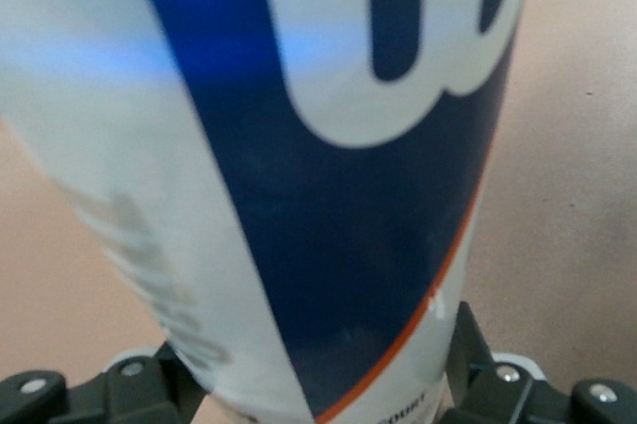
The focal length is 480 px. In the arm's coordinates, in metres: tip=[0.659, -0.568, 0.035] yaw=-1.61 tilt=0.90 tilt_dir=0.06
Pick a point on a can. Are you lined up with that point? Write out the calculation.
Can: at (246, 55)
Going straight down, the gripper lands at: (349, 377)
Error right in the image ≈ 0.016 m (measured parallel to the ground, though from here the point appears left of the landing spot)
Error up in the image ≈ -0.034 m (measured parallel to the ground, though from here the point appears above the landing spot)
Image right, in the arm's axes = (cos(yaw), sin(yaw)) = (cos(-1.61), sin(-1.61)) = (-0.039, -0.999)
Image up, in the arm's axes = (-sin(yaw), cos(yaw)) = (0.999, -0.039)
Move = error right * image right + error up * image up = 0.016 * (-0.039, -0.999) + (-0.034) * (0.999, -0.039) = (-0.035, -0.015) m
Goal = tip + move = (0.659, -0.568) + (-0.035, -0.015) = (0.624, -0.583) m
Length of the move = sqrt((-0.035)^2 + (-0.015)^2) = 0.038 m
Lined up (within 0.02 m)? 0.038 >= 0.02, so no
